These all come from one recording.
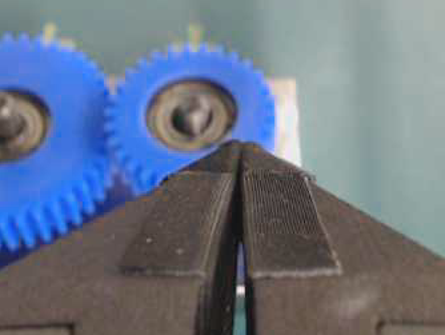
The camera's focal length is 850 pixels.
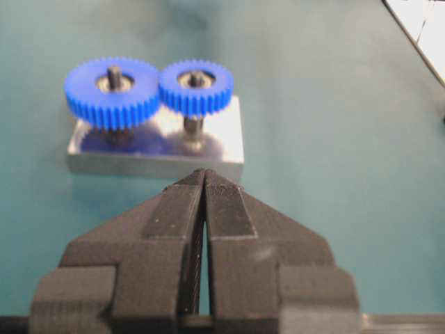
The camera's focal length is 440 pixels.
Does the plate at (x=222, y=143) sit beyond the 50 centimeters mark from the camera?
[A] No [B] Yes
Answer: [A] No
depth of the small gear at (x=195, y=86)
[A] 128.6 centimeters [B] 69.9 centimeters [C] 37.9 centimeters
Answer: [C] 37.9 centimeters
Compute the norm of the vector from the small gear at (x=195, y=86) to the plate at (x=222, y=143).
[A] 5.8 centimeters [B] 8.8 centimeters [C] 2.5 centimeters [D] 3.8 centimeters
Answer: [A] 5.8 centimeters
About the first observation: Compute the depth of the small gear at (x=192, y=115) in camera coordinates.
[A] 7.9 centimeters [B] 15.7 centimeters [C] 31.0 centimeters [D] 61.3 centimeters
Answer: [C] 31.0 centimeters
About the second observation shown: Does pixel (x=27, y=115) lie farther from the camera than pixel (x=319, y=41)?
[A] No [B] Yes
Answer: [A] No
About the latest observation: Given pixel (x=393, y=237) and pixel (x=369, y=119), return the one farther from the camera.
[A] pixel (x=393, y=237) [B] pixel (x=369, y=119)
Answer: [B] pixel (x=369, y=119)
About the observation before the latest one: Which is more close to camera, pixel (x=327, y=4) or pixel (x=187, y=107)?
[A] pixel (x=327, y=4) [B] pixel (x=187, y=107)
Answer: [B] pixel (x=187, y=107)
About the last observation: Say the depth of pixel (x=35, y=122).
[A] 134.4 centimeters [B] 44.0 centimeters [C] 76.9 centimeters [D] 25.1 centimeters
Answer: [B] 44.0 centimeters
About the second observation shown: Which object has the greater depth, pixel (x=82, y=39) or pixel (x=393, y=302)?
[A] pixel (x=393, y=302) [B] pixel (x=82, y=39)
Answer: [B] pixel (x=82, y=39)
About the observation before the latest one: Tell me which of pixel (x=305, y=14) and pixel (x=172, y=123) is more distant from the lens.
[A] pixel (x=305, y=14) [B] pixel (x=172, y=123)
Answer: [A] pixel (x=305, y=14)
